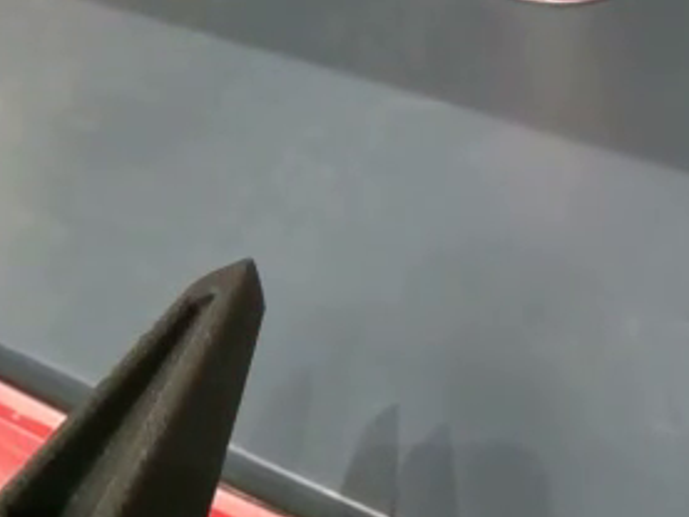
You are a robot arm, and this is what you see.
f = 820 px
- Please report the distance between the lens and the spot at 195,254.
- 8.8in
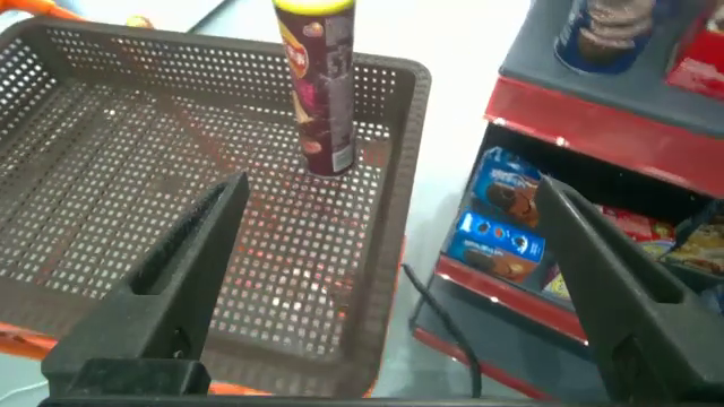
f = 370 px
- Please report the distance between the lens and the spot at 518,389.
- 40.2in
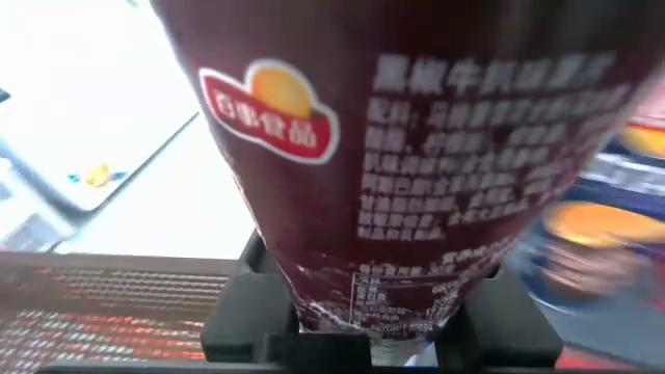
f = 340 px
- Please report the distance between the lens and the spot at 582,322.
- 8.5in
